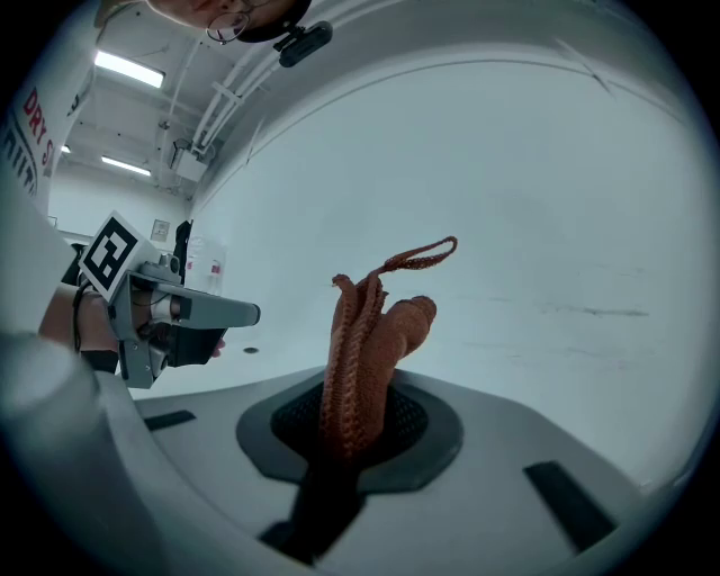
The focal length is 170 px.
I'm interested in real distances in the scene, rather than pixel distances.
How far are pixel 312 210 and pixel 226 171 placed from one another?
2095 millimetres

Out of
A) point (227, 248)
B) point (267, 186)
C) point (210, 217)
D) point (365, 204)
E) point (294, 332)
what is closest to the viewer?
point (365, 204)

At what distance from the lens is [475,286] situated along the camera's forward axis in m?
0.353

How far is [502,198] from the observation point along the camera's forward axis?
1.077 feet

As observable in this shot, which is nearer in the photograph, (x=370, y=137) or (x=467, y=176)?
(x=467, y=176)

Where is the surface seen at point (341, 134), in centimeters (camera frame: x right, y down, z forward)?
(-8.4, -69.6, 63.5)

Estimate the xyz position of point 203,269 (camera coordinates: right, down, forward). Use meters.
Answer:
(-1.175, -0.113, 1.009)

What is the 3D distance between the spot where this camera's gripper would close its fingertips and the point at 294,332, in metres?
0.586

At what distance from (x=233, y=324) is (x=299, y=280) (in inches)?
20.19

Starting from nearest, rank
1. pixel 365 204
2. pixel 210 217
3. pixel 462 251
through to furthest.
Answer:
1. pixel 462 251
2. pixel 365 204
3. pixel 210 217

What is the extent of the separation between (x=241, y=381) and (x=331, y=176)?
79.1cm

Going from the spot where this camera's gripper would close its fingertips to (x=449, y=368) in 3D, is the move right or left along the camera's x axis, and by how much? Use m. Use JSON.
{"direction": "right", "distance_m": 0.223}

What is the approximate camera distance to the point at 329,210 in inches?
23.72

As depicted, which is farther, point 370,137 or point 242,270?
point 242,270

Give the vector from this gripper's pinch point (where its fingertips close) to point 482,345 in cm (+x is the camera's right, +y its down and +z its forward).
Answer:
(28.8, 8.8, 22.3)

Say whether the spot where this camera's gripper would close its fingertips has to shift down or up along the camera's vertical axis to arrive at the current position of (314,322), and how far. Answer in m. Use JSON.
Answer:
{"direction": "down", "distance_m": 0.079}

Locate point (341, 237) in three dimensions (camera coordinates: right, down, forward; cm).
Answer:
(-6.1, -15.7, 55.8)

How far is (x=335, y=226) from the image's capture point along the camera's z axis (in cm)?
57.7

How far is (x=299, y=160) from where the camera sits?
0.760 meters

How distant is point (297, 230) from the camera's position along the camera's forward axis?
0.678 m

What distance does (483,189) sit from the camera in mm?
353

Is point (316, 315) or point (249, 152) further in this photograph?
point (249, 152)

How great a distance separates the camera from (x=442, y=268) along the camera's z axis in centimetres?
39.5

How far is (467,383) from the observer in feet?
1.089

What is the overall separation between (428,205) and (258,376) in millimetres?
707

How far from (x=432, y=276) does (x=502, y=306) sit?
7.09 inches

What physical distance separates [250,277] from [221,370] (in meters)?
0.562
